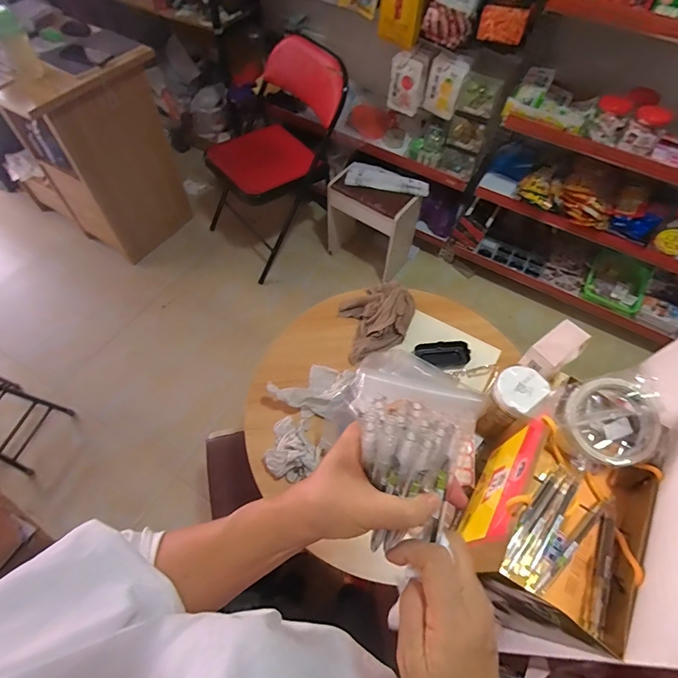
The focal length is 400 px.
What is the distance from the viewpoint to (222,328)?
1.663 metres

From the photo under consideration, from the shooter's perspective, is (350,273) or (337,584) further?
(350,273)

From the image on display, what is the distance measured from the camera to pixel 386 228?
1491 millimetres

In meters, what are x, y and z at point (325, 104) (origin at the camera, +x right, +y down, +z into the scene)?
(-0.046, -0.833, 1.433)

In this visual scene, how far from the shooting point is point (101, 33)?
1509 millimetres

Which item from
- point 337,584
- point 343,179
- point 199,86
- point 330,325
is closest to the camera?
point 330,325

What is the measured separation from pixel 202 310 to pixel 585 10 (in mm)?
1541

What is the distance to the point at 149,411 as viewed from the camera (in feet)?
4.420

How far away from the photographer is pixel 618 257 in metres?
1.575

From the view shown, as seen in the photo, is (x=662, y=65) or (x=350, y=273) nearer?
(x=662, y=65)

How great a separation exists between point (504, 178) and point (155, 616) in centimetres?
172.7

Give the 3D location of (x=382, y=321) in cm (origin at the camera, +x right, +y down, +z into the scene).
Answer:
(8.9, -3.6, 82.6)

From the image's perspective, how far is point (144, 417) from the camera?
4.390 ft

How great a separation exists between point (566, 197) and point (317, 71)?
97.5 centimetres

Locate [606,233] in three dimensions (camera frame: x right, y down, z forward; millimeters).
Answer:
(925, -367, 1400)

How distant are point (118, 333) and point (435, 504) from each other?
160.9cm

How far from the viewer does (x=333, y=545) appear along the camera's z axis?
0.634 m

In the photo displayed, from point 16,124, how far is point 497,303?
1.914 meters

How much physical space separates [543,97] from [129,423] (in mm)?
1700

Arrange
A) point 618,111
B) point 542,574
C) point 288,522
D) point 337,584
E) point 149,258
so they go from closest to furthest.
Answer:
point 288,522
point 542,574
point 337,584
point 618,111
point 149,258

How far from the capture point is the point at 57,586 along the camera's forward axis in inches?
10.71

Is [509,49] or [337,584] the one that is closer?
[337,584]

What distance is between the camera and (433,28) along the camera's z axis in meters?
1.271
